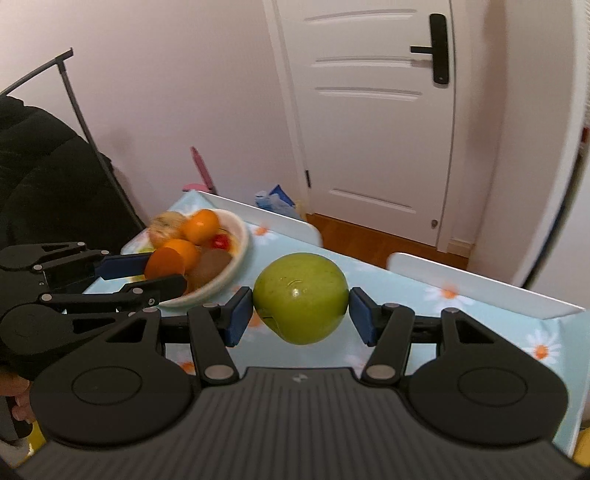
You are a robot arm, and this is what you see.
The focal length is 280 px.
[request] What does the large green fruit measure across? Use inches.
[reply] 1.8 in
